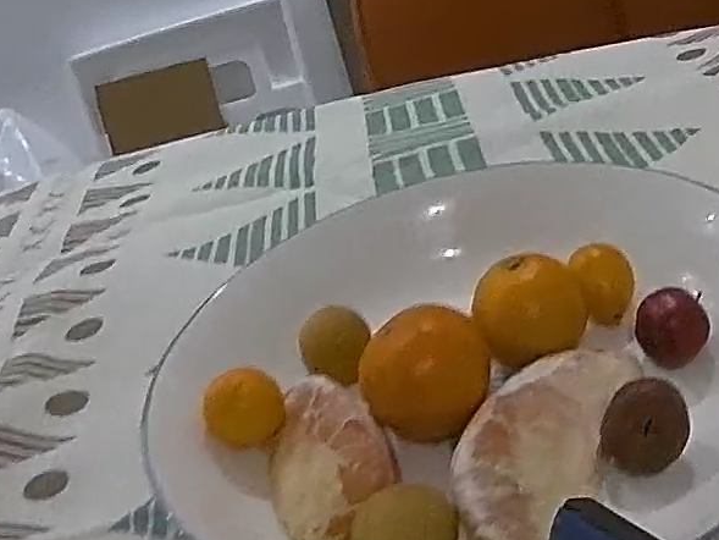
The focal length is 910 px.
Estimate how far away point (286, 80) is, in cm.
175.4
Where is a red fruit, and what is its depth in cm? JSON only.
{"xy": [670, 323], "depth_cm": 25.3}
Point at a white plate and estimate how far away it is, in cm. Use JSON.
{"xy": [413, 246], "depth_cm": 33.3}
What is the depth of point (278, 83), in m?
1.758
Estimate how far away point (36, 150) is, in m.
1.737
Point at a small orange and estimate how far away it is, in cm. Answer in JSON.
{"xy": [426, 362], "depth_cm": 25.9}
